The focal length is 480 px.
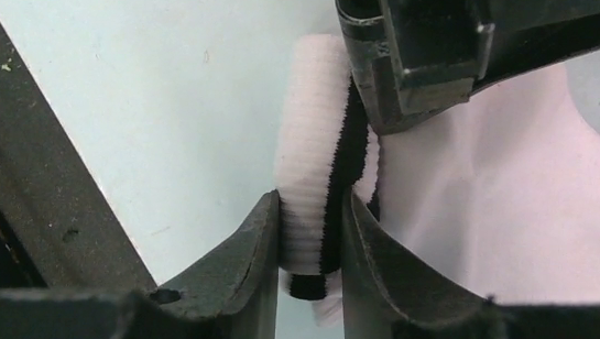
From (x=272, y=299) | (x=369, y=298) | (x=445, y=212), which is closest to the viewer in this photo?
(x=369, y=298)

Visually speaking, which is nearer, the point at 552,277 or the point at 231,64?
the point at 231,64

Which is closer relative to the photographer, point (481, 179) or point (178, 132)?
point (178, 132)

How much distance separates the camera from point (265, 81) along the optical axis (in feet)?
0.519

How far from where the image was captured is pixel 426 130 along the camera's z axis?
17.0cm

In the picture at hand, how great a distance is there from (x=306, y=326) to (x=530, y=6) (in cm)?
13.5

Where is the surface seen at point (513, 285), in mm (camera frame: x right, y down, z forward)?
(82, 45, 181)

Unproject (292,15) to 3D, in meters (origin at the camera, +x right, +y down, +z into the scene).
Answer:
(-0.003, -0.052, 0.159)

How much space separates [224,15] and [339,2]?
0.091 metres

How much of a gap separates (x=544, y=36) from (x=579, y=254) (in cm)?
11.8

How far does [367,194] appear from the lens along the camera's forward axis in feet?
0.493

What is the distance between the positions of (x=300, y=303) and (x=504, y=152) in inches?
3.72

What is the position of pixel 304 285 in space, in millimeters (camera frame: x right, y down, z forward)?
(1, 33, 139)

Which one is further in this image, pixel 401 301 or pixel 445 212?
pixel 445 212

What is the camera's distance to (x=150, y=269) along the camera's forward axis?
154 millimetres

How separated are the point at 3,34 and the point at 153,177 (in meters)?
0.069

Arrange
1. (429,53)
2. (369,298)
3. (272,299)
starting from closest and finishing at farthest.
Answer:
(429,53), (369,298), (272,299)

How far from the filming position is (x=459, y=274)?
0.578 feet

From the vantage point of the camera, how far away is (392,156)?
168mm

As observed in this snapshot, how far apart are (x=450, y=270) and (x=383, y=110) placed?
7.8 centimetres

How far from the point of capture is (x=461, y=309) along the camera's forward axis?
6.9 cm

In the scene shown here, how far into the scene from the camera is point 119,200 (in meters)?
0.150

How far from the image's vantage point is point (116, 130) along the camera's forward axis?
150 mm
